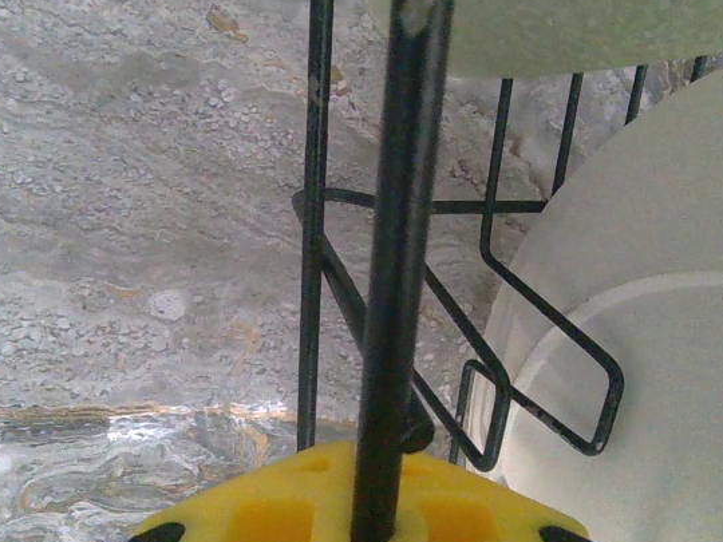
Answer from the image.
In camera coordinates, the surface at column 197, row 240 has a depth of 16 centimeters.
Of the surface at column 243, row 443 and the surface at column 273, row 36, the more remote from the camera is the surface at column 243, row 443.
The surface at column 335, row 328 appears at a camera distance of 19 centimeters.
